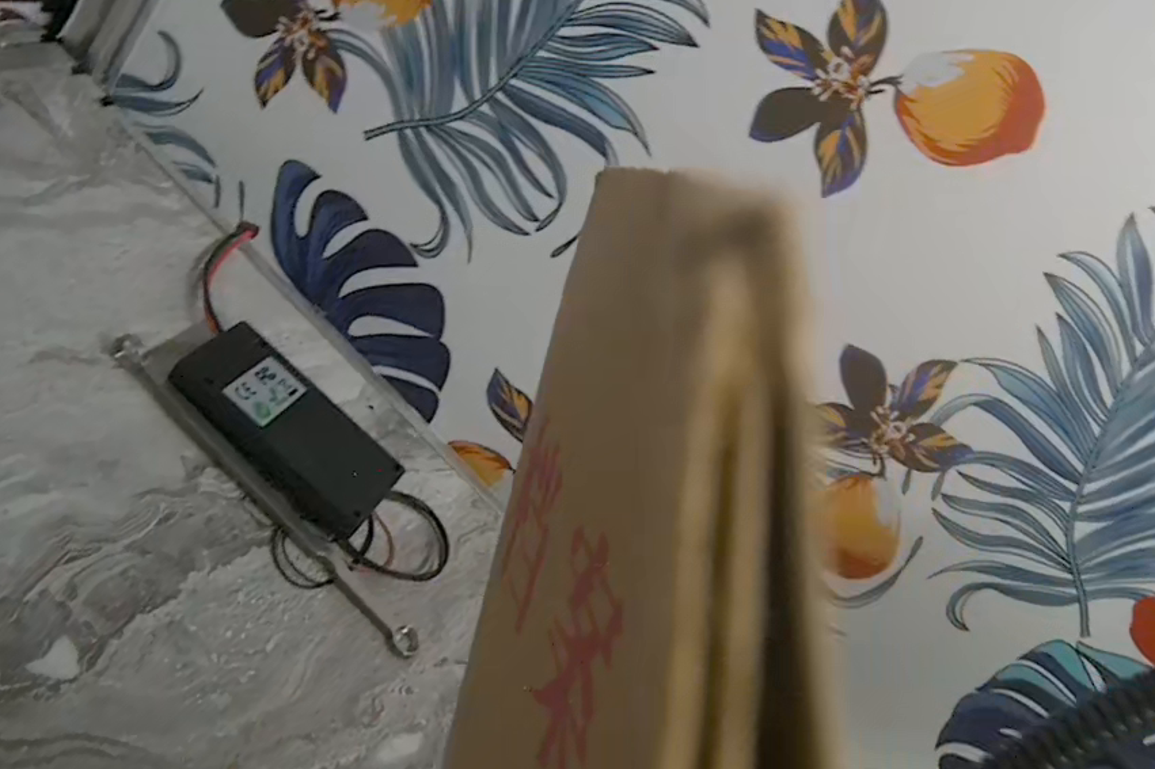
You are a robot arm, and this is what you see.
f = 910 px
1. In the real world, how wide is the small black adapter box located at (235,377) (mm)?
~64 millimeters
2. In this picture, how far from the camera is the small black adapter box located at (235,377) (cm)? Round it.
~55 centimeters
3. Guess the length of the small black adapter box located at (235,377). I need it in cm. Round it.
~14 centimeters
